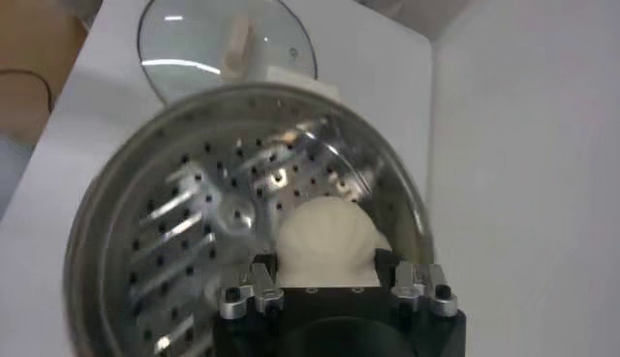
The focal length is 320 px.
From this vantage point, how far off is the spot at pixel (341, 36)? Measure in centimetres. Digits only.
61
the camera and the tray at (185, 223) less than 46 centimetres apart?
Yes.
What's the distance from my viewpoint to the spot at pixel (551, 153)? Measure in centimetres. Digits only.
42
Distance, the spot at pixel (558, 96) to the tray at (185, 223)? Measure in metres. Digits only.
0.50
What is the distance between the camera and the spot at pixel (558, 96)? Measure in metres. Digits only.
0.43
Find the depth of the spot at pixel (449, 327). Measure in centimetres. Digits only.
14
